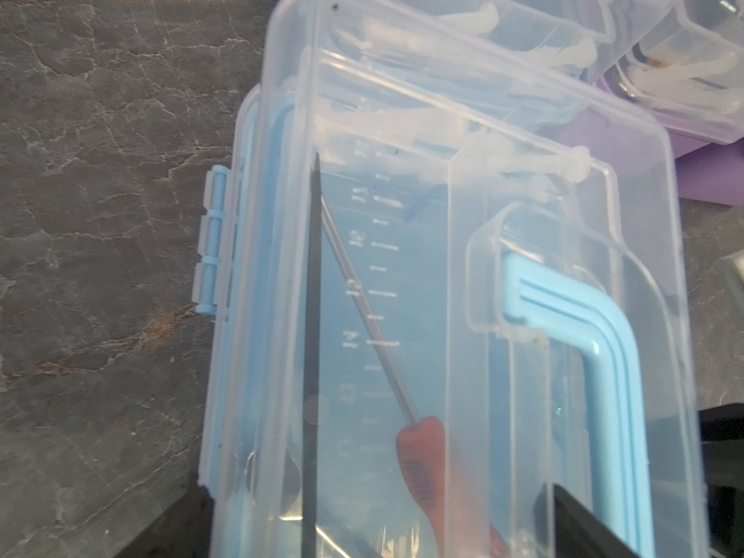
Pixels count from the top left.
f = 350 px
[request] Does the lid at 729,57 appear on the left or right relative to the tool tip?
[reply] It's right for the lid at 729,57.
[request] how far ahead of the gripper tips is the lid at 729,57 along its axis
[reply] Roughly 171 mm ahead of the tips.
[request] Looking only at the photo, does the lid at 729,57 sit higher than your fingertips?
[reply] Yes.
